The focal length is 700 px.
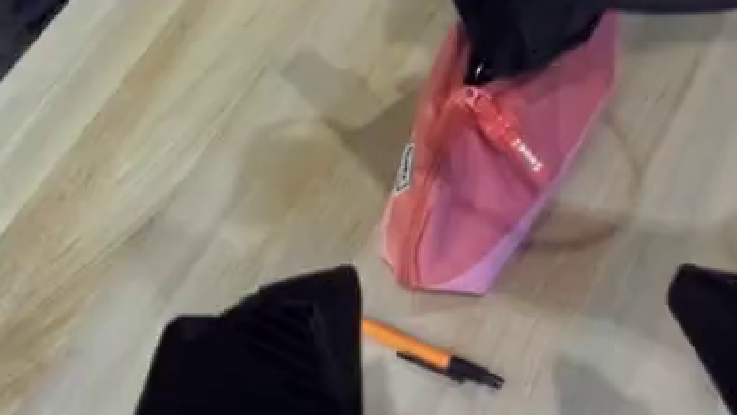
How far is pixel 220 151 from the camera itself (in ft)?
1.64

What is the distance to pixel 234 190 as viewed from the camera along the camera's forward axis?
0.49 m

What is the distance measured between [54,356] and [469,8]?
33.5 centimetres

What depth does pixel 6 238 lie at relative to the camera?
1.601ft

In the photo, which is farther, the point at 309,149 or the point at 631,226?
the point at 309,149

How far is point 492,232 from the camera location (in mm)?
409

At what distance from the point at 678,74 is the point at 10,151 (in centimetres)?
48.0

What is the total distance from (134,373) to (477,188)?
24.5cm

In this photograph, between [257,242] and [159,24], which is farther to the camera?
[159,24]

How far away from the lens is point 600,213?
0.46m

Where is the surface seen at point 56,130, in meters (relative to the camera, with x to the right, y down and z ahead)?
(-0.231, -0.057, 0.520)

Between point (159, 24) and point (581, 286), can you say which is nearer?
point (581, 286)

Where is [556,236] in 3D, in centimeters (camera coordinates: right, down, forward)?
(12.1, 1.9, 45.2)

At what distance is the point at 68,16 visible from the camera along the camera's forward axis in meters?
0.56

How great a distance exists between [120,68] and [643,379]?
42.5 centimetres

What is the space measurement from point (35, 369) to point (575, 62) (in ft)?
1.26

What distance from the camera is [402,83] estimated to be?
50.7cm

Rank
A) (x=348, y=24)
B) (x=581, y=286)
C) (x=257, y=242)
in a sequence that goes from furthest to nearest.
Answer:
(x=348, y=24) → (x=257, y=242) → (x=581, y=286)

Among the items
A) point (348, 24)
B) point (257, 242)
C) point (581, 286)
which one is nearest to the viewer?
point (581, 286)

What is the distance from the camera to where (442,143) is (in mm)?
378

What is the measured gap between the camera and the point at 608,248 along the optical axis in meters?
0.45

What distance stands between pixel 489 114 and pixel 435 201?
5.8 centimetres

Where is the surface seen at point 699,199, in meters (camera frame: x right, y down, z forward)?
(0.211, -0.005, 0.453)
